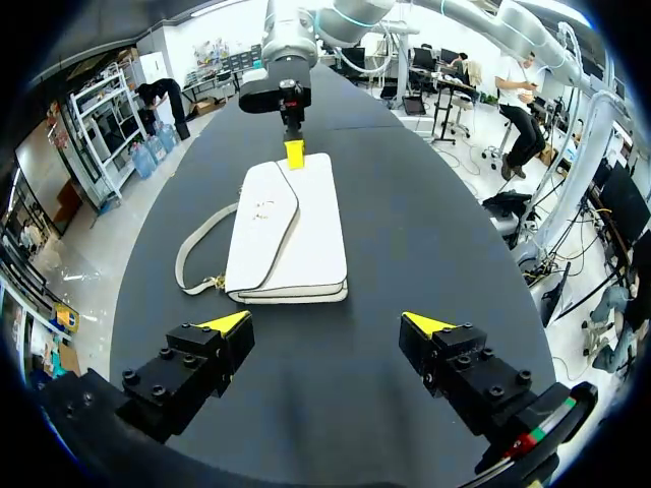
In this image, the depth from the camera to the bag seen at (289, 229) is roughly 23.8cm.
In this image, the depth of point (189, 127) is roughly 337.4cm.
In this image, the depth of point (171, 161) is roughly 249.5cm.
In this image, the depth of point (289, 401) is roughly 18.0cm.
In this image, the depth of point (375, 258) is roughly 27.9cm.
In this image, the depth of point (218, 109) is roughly 392.6cm.
